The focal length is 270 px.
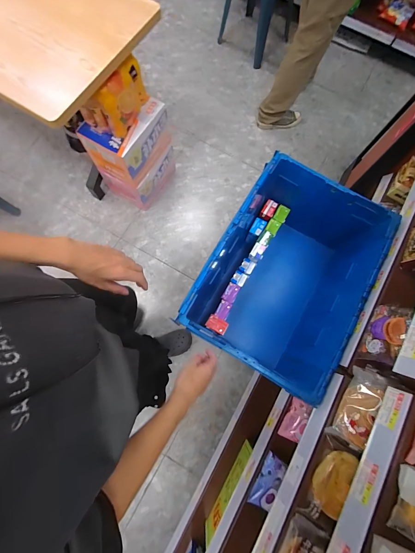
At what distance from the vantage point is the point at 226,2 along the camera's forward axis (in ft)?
6.82

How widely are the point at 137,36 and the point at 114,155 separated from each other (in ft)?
1.39

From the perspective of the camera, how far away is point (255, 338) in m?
0.97

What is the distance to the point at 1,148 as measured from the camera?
1.70 metres

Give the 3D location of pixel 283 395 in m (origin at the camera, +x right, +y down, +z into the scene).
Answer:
(0.256, 0.399, 0.904)

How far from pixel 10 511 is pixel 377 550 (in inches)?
18.38

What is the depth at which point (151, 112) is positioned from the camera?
1.23m

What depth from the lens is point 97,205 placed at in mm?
1589

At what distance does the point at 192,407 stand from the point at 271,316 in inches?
26.73

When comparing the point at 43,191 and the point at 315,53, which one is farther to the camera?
the point at 43,191

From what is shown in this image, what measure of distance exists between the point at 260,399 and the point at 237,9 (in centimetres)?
278.5

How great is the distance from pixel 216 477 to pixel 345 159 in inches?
74.54

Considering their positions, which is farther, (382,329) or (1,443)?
(382,329)

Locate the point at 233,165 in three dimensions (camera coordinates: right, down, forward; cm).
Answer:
(16.2, -70.5, 170.8)

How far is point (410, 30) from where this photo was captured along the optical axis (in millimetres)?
1810

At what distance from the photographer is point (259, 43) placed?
1.85m

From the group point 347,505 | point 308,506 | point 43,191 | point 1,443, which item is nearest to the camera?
point 1,443

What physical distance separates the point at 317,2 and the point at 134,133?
0.96 metres

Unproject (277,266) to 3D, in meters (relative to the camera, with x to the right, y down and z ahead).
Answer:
(0.263, -0.037, 1.017)

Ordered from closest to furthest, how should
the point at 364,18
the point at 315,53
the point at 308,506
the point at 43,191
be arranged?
1. the point at 308,506
2. the point at 315,53
3. the point at 43,191
4. the point at 364,18

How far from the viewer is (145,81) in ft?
6.21

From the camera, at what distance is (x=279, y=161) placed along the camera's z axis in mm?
815
